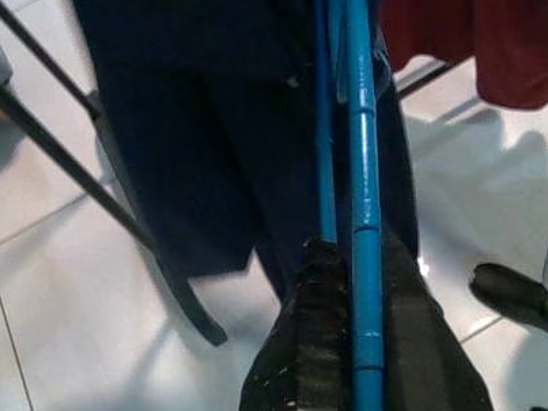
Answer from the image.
The range from the camera to the surface at column 151, row 370 is 80.9 centimeters.
Measured from the camera, the surface at column 49, row 215 is 92.3 centimeters away.
In camera coordinates, the surface at column 230, row 350 has a depth of 79.5 centimeters.
Along the camera's viewing axis, the surface at column 409, row 368 is 6.5 centimeters out.
The distance from the camera to the surface at column 167, row 347 is 81.6 centimeters.
Of the surface at column 442, row 354 and the surface at column 93, row 114, the one sitting further away is the surface at column 93, row 114.
